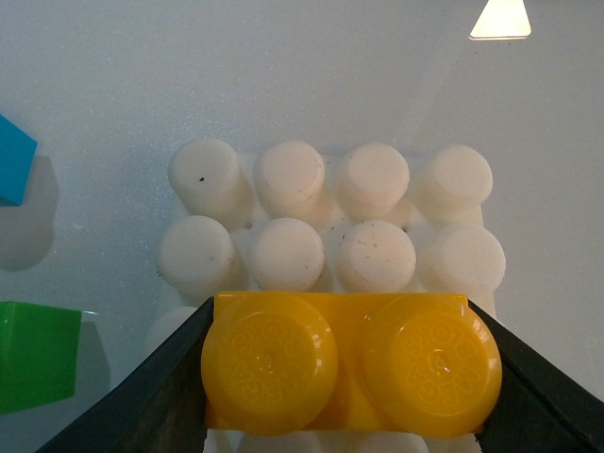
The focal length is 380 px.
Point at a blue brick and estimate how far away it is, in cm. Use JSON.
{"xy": [14, 160], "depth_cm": 15.2}
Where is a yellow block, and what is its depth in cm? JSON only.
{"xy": [350, 363], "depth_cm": 8.0}
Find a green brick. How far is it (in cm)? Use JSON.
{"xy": [35, 353], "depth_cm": 11.4}
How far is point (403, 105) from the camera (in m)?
0.178
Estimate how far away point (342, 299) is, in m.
0.085
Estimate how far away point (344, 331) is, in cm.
8.2
